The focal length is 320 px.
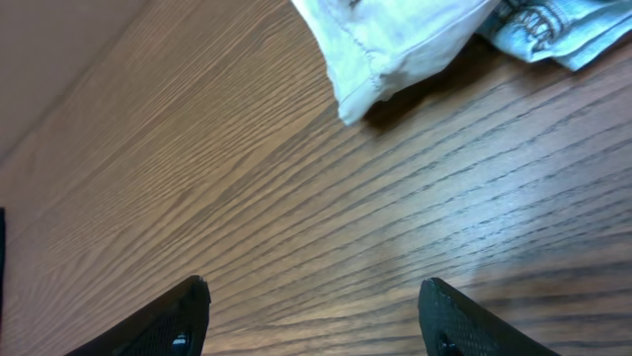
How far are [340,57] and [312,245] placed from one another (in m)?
0.11

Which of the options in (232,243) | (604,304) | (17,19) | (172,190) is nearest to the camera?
(604,304)

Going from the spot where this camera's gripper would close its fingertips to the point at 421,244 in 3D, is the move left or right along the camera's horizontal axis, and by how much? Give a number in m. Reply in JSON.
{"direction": "right", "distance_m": 0.056}

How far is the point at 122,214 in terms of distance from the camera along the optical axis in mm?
326

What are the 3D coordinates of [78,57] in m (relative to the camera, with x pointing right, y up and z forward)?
(-0.310, 0.156, 0.418)

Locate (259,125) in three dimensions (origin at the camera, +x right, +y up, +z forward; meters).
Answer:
(-0.041, 0.039, 0.242)

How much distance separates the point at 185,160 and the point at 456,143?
8.75 inches

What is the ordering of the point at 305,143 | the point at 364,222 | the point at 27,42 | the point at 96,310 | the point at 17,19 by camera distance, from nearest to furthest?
the point at 364,222
the point at 305,143
the point at 96,310
the point at 17,19
the point at 27,42

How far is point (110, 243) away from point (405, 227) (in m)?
0.31

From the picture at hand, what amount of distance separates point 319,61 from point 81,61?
38.4 cm

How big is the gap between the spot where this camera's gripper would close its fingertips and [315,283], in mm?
104

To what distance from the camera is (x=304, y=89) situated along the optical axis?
0.22 meters

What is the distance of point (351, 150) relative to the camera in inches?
7.73

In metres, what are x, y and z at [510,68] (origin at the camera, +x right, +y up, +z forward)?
(0.097, 0.053, 0.156)

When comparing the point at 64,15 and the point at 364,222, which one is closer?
the point at 364,222

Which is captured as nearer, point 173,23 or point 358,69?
point 358,69

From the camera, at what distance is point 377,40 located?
14.8 centimetres

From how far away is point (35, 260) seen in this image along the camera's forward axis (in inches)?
16.71

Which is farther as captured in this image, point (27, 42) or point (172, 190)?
point (27, 42)

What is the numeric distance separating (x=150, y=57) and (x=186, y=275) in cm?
24.0

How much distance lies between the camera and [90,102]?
1.361ft

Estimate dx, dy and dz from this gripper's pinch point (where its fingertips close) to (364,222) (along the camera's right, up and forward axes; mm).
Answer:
(30, 8, 89)

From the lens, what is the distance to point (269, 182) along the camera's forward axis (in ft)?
0.75

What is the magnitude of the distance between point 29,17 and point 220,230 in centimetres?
34.1

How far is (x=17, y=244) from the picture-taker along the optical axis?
466 millimetres

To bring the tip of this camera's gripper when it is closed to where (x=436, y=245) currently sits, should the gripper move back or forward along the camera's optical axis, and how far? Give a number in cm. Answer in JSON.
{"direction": "forward", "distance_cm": 6.6}

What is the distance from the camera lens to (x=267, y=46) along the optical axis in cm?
25.2
